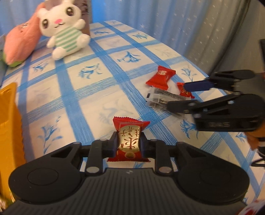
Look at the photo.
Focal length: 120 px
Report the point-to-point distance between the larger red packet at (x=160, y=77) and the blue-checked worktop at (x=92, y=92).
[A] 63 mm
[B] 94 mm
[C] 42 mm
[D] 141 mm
[D]
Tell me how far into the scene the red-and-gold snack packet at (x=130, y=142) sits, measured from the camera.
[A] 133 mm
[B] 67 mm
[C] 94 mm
[A]
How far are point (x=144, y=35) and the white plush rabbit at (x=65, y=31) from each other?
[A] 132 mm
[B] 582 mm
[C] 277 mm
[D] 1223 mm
[C]
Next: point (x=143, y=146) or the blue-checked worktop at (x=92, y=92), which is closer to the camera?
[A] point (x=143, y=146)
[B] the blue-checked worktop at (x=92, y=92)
[A]
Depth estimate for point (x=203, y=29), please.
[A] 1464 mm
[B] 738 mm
[B]
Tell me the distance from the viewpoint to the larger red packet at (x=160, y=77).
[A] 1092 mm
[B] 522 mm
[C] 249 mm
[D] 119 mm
[C]
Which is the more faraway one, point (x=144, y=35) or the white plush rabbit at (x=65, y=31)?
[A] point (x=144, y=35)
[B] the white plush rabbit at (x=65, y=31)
[A]
